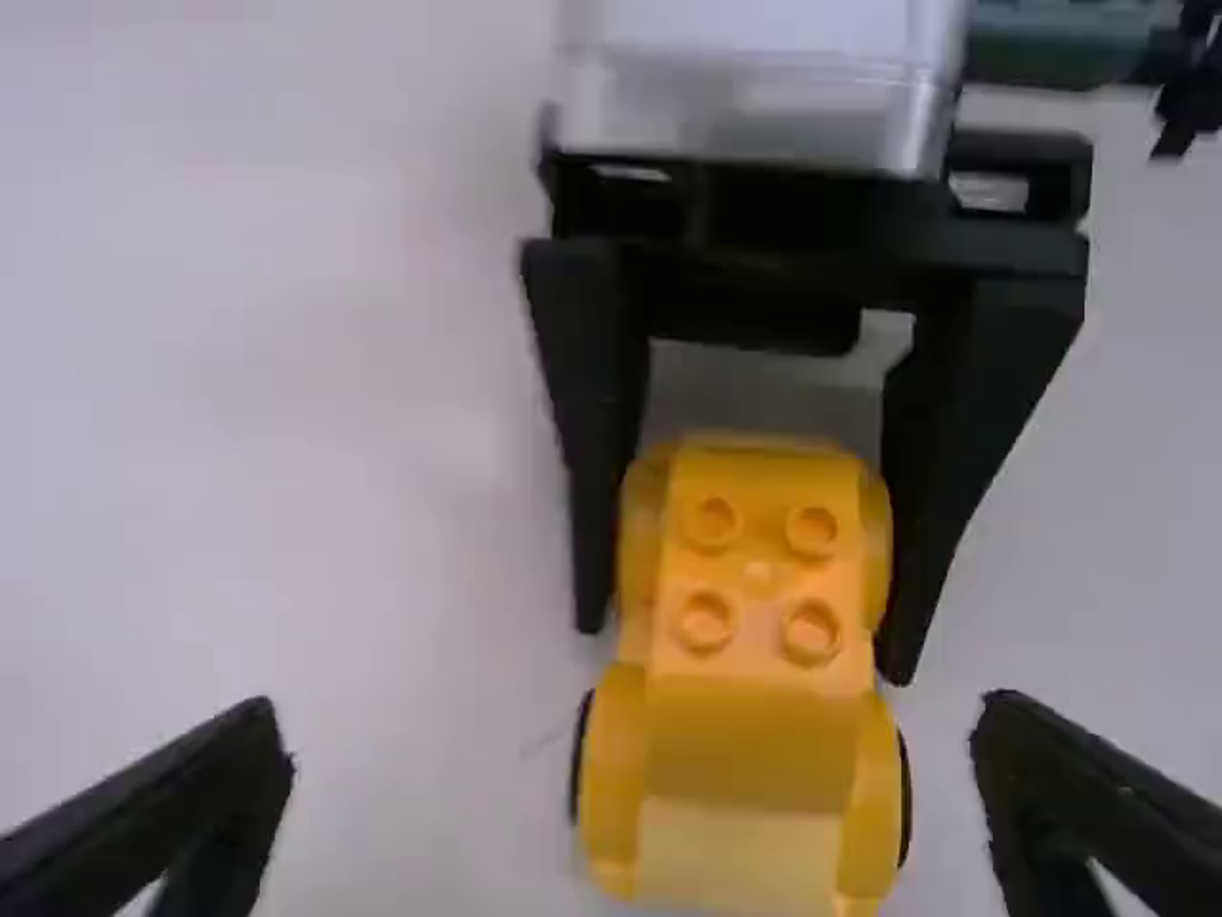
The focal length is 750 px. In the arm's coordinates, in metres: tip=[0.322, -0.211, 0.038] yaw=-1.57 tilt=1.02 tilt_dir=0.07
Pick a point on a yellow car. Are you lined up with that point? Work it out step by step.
Yellow car: at (762, 660)
Where the gripper would land if lowered vertically: (654, 783)
Offset right in the picture ≈ 0.020 m
Offset up in the picture ≈ 0.017 m
Picture right, in the arm's axes = (cos(yaw), sin(yaw)) = (cos(-1.57), sin(-1.57)) = (0.001, -1.000)
Picture up, in the arm's axes = (-sin(yaw), cos(yaw)) = (1.000, 0.001)
Move = offset right * picture right + offset up * picture up = 0.020 * (0.001, -1.000) + 0.017 * (1.000, 0.001) = (0.017, -0.020) m
Goal = tip + move = (0.322, -0.211) + (0.017, -0.020) = (0.339, -0.231) m
Length of the move = sqrt(0.017^2 + (-0.020)^2) = 0.026 m
Lined up (within 0.02 m)? 0.026 >= 0.02, so no
